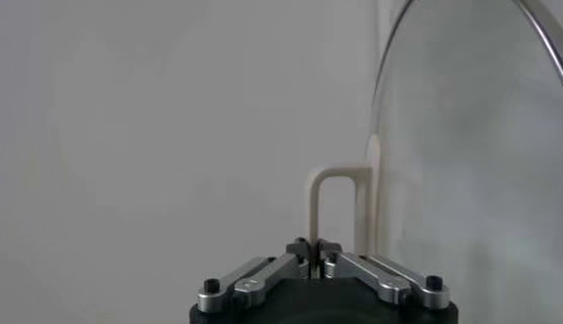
1. Please tell me the depth of the spot at pixel (215, 272) as seen from the camera.
Roughly 60.5 cm
2. Tell me how far into the scene the spot at pixel (105, 93) sits, measured from the camera.
Roughly 59.0 cm
3. i need the depth for the spot at pixel (175, 78)
Roughly 57.8 cm
4. How far off is the spot at pixel (166, 278) from whoever took this picture?
Roughly 61.3 cm
